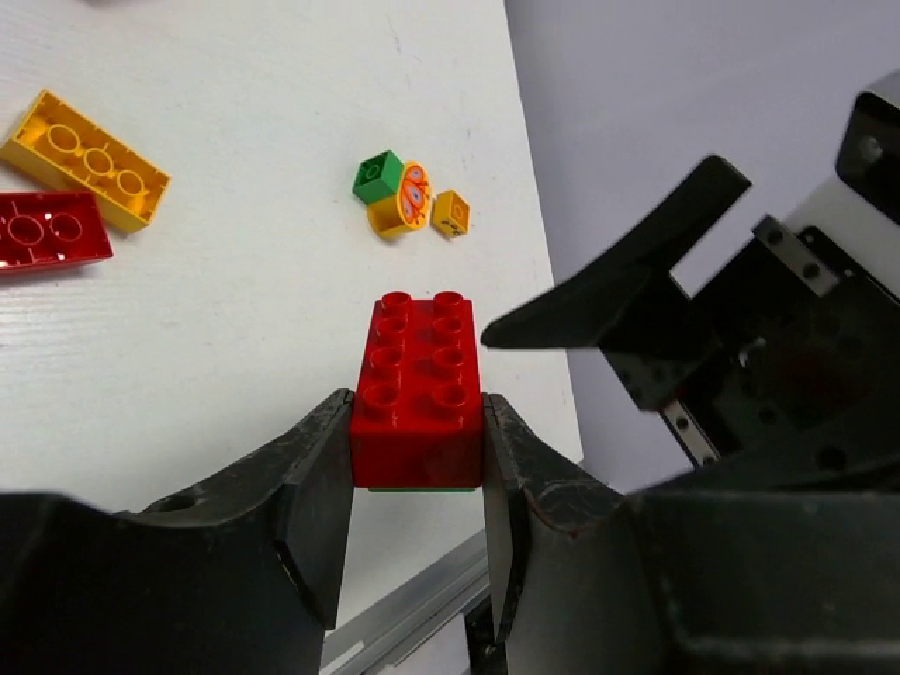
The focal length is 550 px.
* **sensor-to-green brick at pixel <380, 175> distance:** 43.1 cm
* **the green brick at pixel <380, 175> real width:** 4.4 cm
